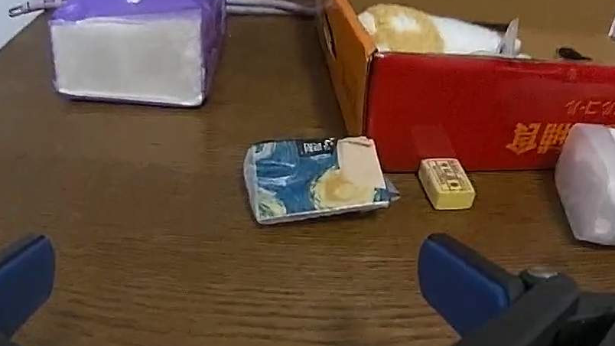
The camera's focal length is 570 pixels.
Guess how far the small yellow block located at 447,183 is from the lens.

28.2 centimeters

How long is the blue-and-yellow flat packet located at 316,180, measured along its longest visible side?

6.7 centimeters

